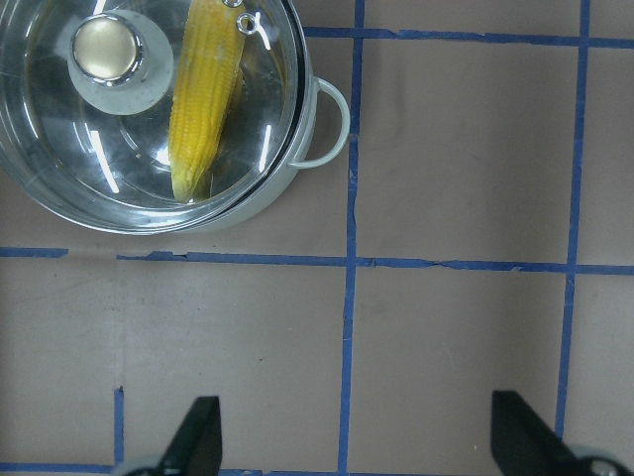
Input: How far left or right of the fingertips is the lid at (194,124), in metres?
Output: Left: 0.118 metres
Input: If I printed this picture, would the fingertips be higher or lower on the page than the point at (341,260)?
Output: Lower
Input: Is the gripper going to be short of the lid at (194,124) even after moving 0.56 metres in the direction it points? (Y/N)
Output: N
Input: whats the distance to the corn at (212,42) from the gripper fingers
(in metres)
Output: 0.330 metres
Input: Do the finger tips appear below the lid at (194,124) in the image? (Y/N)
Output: Y
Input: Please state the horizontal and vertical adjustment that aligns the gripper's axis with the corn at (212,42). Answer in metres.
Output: Left: 0.102 metres / up: 0.200 metres
